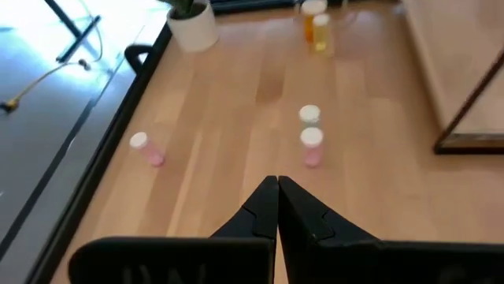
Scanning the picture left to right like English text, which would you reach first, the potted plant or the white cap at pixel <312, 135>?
the potted plant

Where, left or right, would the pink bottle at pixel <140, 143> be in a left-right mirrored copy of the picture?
right

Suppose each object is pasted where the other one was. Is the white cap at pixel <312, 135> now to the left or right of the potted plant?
left

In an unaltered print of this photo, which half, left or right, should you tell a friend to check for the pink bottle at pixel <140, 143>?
left

